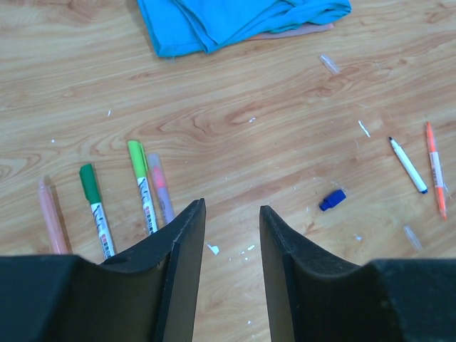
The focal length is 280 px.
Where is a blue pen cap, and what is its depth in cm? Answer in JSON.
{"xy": [338, 196], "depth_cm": 33.3}
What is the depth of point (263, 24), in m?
0.340
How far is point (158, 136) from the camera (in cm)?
31.6
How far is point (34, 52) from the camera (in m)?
0.306
